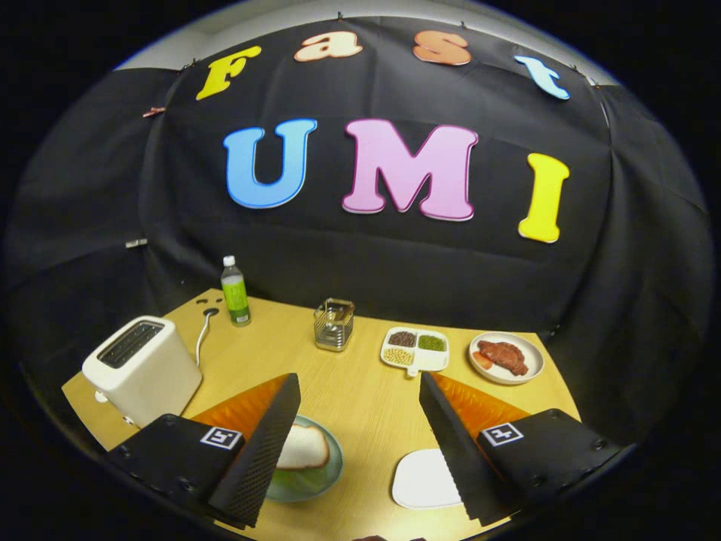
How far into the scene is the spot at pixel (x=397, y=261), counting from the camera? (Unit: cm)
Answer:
70.9
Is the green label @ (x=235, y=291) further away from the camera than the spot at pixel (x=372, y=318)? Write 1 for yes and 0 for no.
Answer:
0
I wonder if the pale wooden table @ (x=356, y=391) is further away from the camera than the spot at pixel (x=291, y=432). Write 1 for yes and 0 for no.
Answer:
1
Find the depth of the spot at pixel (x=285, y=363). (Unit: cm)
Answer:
50.1
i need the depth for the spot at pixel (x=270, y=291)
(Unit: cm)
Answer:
82.9
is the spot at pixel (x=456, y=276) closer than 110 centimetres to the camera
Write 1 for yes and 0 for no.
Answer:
1
